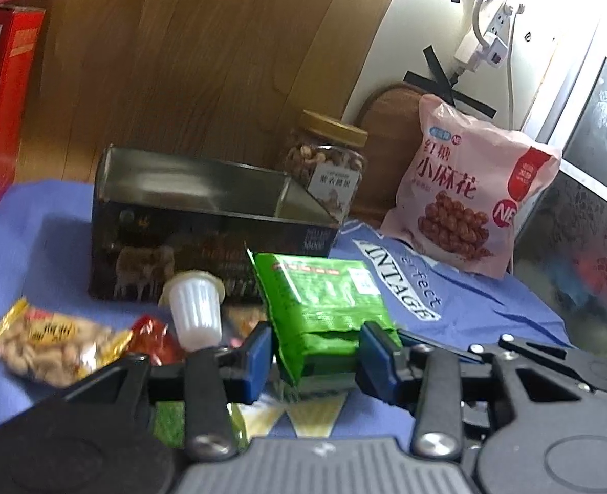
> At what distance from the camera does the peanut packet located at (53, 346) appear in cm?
18.4 centimeters.
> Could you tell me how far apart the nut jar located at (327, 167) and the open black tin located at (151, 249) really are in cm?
24.3 centimeters.
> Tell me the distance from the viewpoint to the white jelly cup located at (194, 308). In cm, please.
24.7 centimeters.
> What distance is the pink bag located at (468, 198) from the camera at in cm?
50.5 centimeters.
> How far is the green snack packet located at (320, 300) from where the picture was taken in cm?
16.3 centimeters.
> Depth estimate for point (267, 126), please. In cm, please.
48.3 centimeters.
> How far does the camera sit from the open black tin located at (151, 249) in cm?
25.9 centimeters.
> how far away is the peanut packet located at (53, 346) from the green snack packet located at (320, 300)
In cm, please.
15.9 centimeters.
